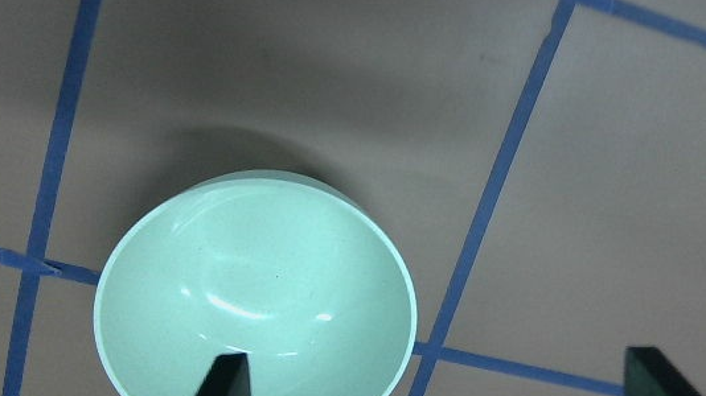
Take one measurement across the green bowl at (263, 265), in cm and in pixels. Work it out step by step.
Actual size ≈ 14.3 cm
Edges: (115, 386), (394, 247)
Size in pixels = sqrt((394 - 115)^2 + (386 - 247)^2) = 312 px
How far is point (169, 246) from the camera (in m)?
0.319
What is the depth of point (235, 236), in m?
0.331
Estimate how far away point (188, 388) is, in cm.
31.3
